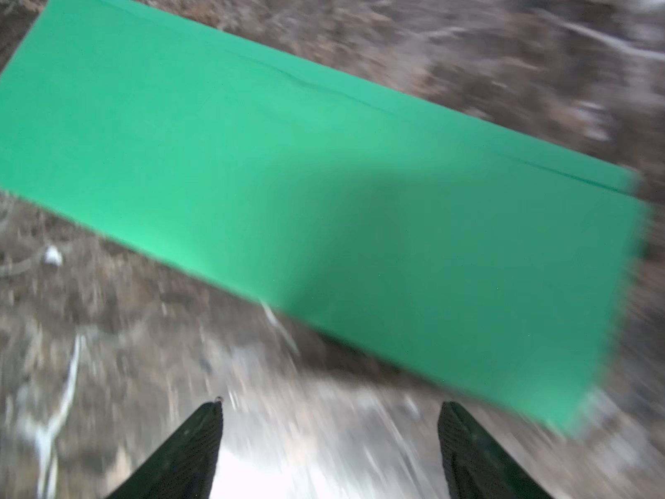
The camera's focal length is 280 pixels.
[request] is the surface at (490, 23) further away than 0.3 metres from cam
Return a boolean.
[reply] False
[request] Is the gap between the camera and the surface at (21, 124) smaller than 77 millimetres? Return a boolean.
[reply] False
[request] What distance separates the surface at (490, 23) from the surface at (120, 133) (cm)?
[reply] About 19.3 centimetres
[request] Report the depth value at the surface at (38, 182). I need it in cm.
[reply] About 14.0 centimetres
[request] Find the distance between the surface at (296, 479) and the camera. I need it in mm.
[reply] About 125 millimetres
